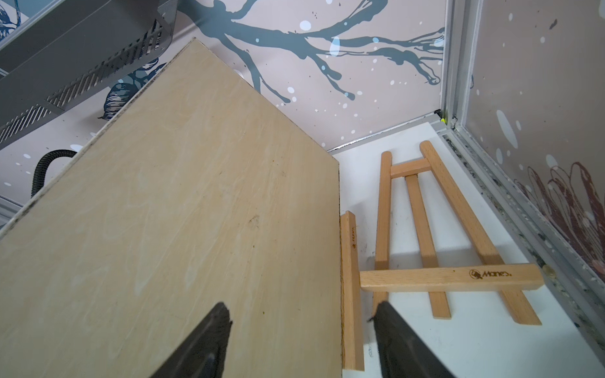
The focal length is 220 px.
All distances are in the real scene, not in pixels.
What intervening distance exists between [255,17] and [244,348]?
0.450 m

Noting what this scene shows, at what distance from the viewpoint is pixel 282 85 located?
0.463 meters

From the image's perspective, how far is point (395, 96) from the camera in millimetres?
484

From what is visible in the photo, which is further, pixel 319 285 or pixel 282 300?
pixel 319 285

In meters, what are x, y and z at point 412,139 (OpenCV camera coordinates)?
(0.234, -0.099, 0.466)

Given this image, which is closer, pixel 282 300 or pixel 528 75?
pixel 282 300

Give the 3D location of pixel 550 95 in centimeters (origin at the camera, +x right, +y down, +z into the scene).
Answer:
(29.5, -10.4, 26.0)

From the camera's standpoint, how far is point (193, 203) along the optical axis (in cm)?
20.2

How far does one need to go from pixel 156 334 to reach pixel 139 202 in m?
0.091

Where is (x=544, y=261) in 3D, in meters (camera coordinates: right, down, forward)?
(0.321, 0.090, 0.291)

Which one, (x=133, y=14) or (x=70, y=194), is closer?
(x=70, y=194)

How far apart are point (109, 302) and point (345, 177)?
1.346 feet

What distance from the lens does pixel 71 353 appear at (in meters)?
0.122

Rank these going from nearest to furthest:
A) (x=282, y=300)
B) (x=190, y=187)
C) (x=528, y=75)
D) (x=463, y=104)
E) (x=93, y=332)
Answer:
(x=93, y=332)
(x=190, y=187)
(x=282, y=300)
(x=528, y=75)
(x=463, y=104)

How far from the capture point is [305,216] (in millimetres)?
304

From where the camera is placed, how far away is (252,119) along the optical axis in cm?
30.5

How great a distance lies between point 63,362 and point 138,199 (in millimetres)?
97

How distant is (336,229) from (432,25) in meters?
0.384

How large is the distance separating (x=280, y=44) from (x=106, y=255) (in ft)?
1.327

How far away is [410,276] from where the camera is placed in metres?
0.279

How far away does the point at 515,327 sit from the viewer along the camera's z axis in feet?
0.823

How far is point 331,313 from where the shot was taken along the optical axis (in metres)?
0.269

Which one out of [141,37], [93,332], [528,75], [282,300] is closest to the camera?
[93,332]
